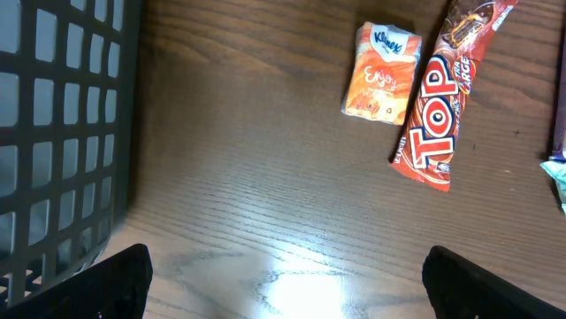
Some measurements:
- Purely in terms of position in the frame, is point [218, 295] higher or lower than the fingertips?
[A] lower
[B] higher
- A
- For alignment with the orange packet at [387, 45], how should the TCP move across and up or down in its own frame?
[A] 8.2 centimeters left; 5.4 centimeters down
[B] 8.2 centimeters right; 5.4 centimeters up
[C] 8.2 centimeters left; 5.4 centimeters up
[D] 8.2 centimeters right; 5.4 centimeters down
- B
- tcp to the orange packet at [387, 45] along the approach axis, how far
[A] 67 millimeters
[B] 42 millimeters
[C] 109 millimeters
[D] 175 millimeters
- D
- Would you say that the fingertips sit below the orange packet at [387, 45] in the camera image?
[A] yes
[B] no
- A
